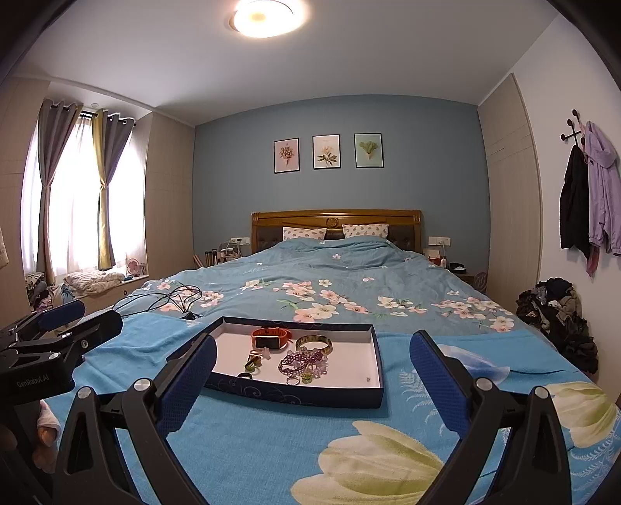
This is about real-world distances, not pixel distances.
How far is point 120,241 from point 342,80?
289.8 cm

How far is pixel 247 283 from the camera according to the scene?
1087 mm

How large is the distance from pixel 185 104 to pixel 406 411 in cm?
309.9

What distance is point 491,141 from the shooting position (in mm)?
1726

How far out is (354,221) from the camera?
231.5 cm

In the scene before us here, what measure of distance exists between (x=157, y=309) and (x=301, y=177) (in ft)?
6.804

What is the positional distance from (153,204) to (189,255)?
0.875m

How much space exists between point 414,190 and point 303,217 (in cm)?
120.3

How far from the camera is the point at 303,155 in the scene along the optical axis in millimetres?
2395

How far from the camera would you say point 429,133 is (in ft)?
6.694

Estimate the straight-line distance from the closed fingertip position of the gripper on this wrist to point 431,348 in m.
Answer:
0.066

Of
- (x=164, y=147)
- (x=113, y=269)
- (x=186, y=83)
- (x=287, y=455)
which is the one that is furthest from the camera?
(x=164, y=147)

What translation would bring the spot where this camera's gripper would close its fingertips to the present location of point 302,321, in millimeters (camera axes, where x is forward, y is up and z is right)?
(519, -106, -27)

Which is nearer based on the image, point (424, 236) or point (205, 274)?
point (205, 274)

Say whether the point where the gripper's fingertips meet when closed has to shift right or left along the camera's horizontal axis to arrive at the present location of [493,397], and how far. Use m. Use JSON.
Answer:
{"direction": "right", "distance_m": 0.053}

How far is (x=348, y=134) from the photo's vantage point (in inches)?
88.46

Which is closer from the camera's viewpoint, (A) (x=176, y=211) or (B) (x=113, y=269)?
(B) (x=113, y=269)

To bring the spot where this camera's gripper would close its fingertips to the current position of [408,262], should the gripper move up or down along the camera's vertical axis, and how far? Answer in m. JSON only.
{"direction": "up", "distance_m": 0.083}

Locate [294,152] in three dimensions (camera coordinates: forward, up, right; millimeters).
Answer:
(2410, 1282, -195)

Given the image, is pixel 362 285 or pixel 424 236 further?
pixel 424 236

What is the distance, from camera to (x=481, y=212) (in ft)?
6.760

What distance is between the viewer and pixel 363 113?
2.161 meters

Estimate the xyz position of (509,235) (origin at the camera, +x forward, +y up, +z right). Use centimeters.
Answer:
(166.8, 32.2, 187.3)

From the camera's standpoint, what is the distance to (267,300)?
2.475 ft

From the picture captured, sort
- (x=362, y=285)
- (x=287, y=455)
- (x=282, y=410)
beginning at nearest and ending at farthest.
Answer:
(x=287, y=455) → (x=282, y=410) → (x=362, y=285)

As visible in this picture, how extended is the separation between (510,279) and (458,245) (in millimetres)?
711

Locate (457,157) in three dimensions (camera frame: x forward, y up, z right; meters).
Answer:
(2.016, 1.208, 1.572)
